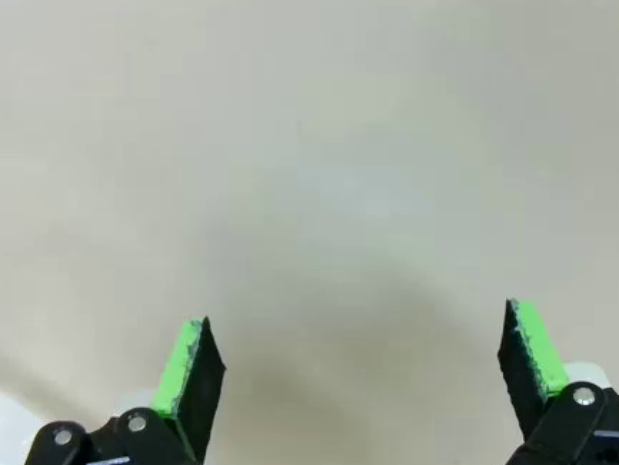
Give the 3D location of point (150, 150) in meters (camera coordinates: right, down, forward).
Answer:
(-0.077, -0.039, 0.243)

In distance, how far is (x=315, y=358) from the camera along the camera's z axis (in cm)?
24.4

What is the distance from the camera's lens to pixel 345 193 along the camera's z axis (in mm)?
248

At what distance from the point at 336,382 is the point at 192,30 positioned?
0.620ft

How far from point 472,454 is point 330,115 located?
18.9cm

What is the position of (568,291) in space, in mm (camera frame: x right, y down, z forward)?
(138, 33, 253)

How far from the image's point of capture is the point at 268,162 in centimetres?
24.6

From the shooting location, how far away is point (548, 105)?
0.845 ft

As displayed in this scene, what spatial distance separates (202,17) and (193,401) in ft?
0.65

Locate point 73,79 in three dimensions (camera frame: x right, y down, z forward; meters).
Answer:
(-0.123, -0.077, 0.241)

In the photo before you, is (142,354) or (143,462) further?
(142,354)

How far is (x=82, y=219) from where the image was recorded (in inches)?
9.41

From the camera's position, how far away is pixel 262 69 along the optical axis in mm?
248

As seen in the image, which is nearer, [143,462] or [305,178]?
[143,462]

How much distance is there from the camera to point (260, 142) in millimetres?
246

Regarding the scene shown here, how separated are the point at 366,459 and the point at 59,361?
0.16m

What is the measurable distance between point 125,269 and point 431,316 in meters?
0.15

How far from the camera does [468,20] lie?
10.10 inches

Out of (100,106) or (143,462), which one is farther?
(100,106)

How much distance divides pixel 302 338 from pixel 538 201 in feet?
0.46

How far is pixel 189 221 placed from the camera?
243 millimetres
